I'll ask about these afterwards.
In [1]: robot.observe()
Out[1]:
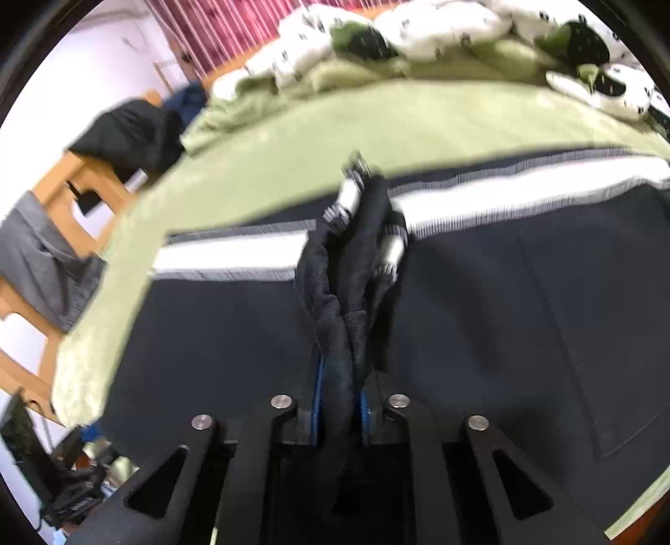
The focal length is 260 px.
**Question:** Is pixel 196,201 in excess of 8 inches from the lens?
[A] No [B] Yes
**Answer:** [B] Yes

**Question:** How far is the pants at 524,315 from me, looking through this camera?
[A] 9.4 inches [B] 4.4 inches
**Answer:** [B] 4.4 inches

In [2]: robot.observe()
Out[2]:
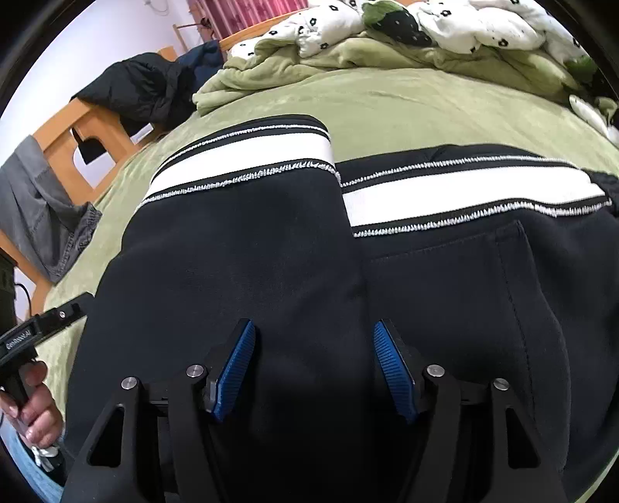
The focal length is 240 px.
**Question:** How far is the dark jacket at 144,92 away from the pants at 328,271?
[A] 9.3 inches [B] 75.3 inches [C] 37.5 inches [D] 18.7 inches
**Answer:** [C] 37.5 inches

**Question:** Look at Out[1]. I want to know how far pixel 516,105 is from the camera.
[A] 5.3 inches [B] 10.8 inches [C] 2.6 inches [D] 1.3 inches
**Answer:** [B] 10.8 inches

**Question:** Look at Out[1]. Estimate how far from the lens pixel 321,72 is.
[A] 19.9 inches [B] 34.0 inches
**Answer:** [A] 19.9 inches

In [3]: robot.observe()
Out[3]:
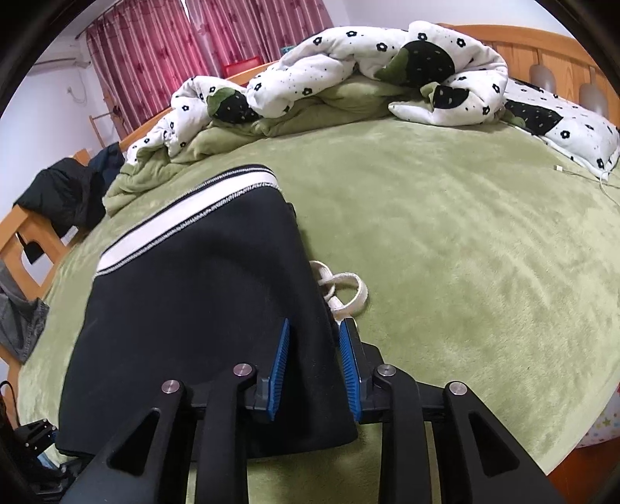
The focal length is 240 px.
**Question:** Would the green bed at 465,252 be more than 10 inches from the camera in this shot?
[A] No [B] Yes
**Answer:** [A] No

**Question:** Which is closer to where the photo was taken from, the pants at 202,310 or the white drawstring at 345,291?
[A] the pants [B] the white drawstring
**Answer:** [A] the pants

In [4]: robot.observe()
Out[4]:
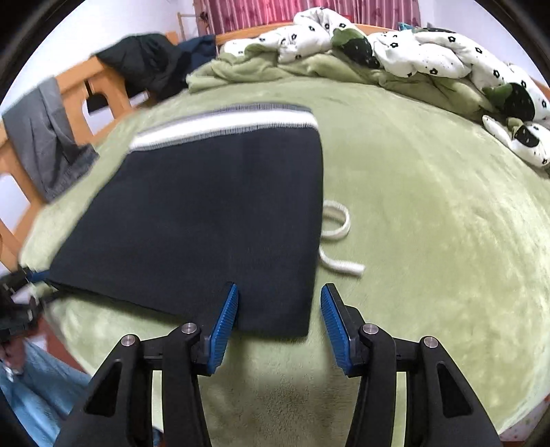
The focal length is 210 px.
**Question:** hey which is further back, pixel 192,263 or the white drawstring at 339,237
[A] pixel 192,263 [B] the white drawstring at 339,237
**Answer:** [B] the white drawstring at 339,237

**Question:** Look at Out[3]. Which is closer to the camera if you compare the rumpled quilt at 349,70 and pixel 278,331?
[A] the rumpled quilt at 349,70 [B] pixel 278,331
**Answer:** [B] pixel 278,331

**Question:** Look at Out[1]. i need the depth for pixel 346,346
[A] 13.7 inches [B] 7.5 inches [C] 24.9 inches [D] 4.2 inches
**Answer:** [D] 4.2 inches

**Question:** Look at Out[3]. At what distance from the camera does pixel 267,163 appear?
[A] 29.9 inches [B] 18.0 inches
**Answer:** [B] 18.0 inches

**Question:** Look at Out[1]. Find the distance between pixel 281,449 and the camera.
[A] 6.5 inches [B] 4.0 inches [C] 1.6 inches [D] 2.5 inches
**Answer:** [D] 2.5 inches

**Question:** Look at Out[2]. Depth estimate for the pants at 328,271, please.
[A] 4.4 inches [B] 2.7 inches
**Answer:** [A] 4.4 inches

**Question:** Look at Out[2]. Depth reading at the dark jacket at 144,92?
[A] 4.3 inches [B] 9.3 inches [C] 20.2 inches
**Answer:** [C] 20.2 inches

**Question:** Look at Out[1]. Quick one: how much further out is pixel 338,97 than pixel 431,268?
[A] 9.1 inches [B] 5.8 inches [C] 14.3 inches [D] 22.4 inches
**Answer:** [C] 14.3 inches

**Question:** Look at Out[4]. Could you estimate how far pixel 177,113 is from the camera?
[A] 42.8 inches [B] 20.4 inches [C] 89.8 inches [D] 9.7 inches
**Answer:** [B] 20.4 inches

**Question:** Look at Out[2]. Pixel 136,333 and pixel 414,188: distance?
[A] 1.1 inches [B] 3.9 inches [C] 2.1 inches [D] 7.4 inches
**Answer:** [D] 7.4 inches

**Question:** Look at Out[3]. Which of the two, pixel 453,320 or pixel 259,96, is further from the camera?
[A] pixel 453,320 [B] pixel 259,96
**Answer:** [B] pixel 259,96

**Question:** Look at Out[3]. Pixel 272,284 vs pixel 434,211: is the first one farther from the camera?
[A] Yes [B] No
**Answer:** [B] No

